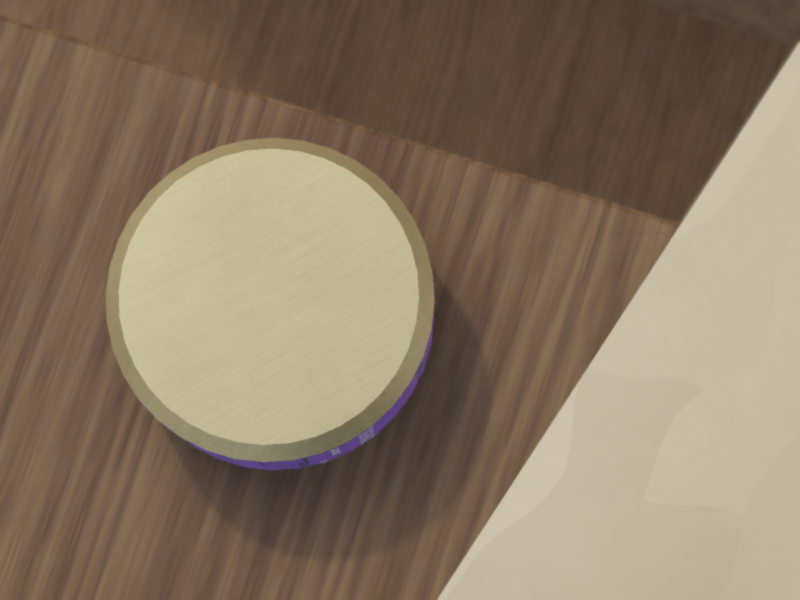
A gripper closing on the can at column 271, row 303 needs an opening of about 8 centimetres.
